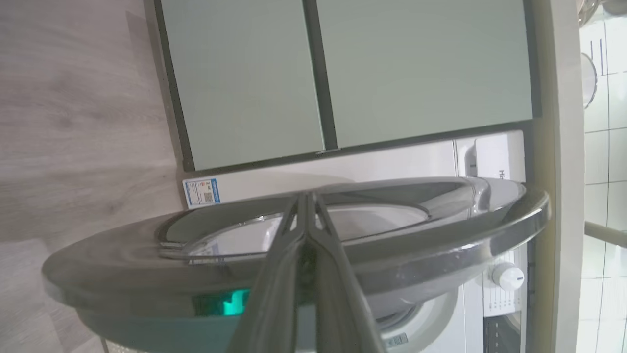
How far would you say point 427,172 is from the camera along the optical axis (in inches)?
19.21

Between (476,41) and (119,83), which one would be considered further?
(119,83)

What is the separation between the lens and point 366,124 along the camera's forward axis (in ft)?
1.673

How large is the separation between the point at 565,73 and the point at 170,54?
0.868 m

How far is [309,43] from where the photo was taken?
1.727ft

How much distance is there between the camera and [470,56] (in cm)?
44.4

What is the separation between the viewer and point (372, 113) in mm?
504

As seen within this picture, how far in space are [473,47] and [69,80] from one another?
2.714 feet

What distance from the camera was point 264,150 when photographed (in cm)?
59.2

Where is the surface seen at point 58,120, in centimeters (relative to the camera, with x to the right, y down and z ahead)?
(-52.1, -10.0, 47.1)

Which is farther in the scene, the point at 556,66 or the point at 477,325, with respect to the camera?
the point at 477,325

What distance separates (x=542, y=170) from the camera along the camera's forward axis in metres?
0.447

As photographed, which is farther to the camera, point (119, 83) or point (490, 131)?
point (119, 83)

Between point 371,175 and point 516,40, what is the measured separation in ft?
1.178

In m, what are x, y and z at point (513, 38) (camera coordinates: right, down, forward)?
(0.363, -0.235, 0.419)

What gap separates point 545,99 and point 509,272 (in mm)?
361

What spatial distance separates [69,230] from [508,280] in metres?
0.926

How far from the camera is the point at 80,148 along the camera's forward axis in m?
0.505

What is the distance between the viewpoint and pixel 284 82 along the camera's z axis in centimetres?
55.1

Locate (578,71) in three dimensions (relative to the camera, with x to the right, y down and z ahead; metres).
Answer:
(0.464, -0.170, 0.392)

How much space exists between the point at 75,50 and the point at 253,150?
45.0 centimetres
